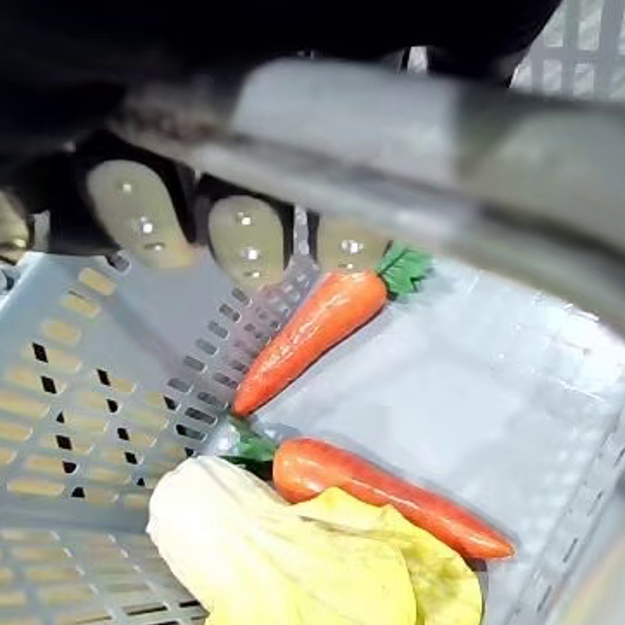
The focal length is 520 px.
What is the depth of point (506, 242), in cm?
4.9
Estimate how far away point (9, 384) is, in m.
0.23
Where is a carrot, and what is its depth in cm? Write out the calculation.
Location: (344, 301)
Endpoints: (304, 300), (337, 343)
Size in the image = √((337 − 304)² + (343 − 300)²) = 54 px
Real size ≈ 3.6 cm
Depth = focal length × real size ÷ size in the image = 520 × 3.6 ÷ 54 = 34.7 cm
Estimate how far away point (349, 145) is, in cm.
5.4
